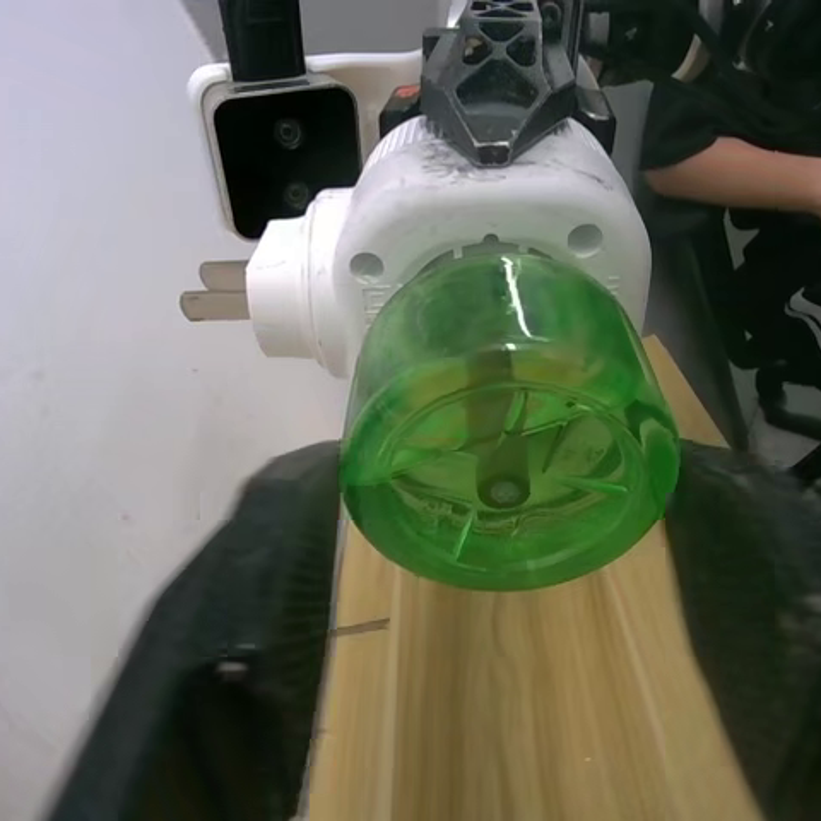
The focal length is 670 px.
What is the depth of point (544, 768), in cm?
32.7
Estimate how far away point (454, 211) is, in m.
0.11
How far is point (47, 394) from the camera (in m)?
0.31
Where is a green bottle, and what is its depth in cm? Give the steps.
Pixel: (508, 462)
Opposite edges: (509, 253), (509, 589)
Apparent size = 589 − 253 = 336 px
True size ≈ 4.8 cm
Distance from the camera = focal length × true size ÷ apparent size = 670 × 4.8 ÷ 336 = 9.6 cm
